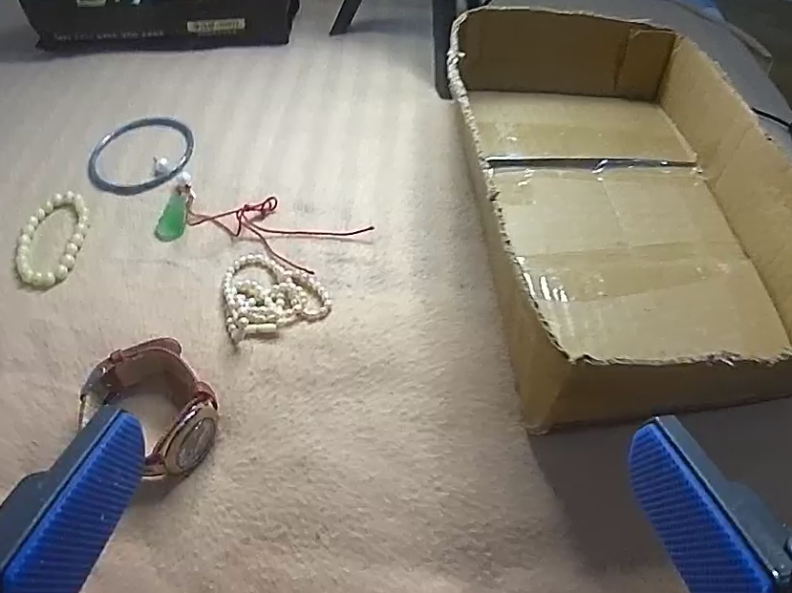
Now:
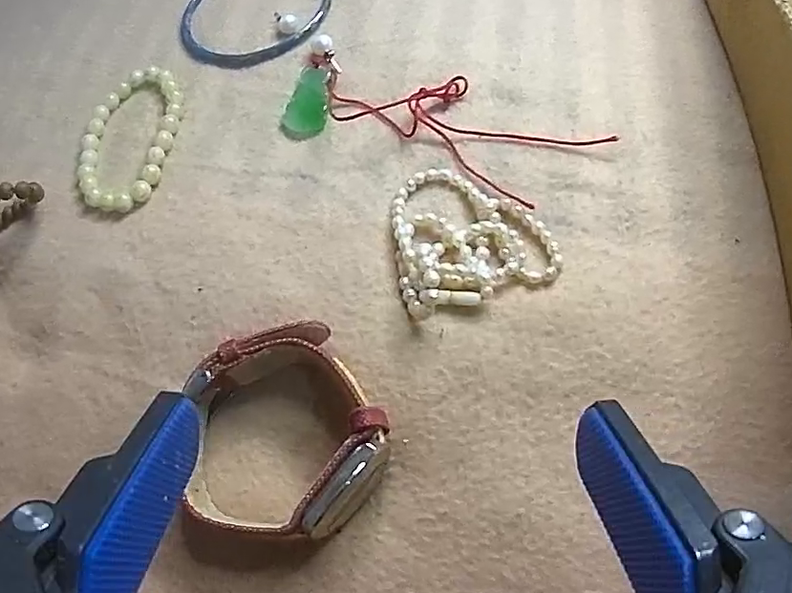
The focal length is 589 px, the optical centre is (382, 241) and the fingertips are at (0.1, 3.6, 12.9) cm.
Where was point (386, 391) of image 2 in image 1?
[217, 386]
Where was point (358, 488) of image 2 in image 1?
[194, 435]
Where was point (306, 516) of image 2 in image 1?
[161, 447]
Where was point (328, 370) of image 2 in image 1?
[178, 366]
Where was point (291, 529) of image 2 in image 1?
[151, 459]
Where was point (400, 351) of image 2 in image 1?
[226, 362]
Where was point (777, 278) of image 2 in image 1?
[495, 307]
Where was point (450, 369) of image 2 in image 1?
[257, 370]
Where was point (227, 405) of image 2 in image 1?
[115, 400]
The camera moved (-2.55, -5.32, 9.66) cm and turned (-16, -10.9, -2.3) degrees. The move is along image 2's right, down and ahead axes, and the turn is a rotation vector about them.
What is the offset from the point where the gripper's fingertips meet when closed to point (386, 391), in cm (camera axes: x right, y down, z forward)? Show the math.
Match in image 1: (217, 386)
Lens distortion: small
Without the rotation = (217, 386) rotated by (16, 10.9, 2.3) degrees = (334, 212)
Disparity in y = 212 - 391 = -179 px
Pixels from centre = 212 - 241 = -29 px
Depth = (focal length × move down - pixels from centre × move ahead) / disparity = (589 × (-5.32) - (-29) × 9.66) / (-179) = (-3133.48 - (-280.14)) / (-179) = -2853.34 / (-179) = 15.9 cm
Right of the camera = (x - centre x) × depth / focal length = (386 - 382) × 15.9 / 589 = 0.1 cm
Down from the camera = (y - centre y) × depth / focal length = (391 - 241) × 15.9 / 589 = 4.0 cm
Offset = (right, down, depth) - fingertips = (0.1, 4.0, 15.9) - (0.1, 3.6, 12.9) = (0.0, 0.4, 3.0) cm
If I closed now, would that point be between the fingertips? no
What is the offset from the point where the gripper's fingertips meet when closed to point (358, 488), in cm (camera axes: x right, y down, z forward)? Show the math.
Match in image 1: (194, 435)
Lens distortion: large, but it has little effect on this depth
Without the rotation = (194, 435) rotated by (16, 10.9, 2.3) degrees = (314, 255)
Disparity in y = 255 - 488 = -233 px
Pixels from centre = 255 - 241 = 14 px
Depth = (focal length × move down - pixels from centre × move ahead) / disparity = (589 × (-5.32) - 14 × 9.66) / (-233) = (-3133.48 - 135.24) / (-233) = -3268.72 / (-233) = 14.0 cm
Right of the camera ≈ -0.6 cm
Down from the camera ≈ 6.3 cm
Offset = (right, down, depth) - fingertips = (-0.6, 6.3, 14.0) - (0.1, 3.6, 12.9) = (-0.7, 2.7, 1.1) cm
If I closed now, would that point be between the fingertips? no
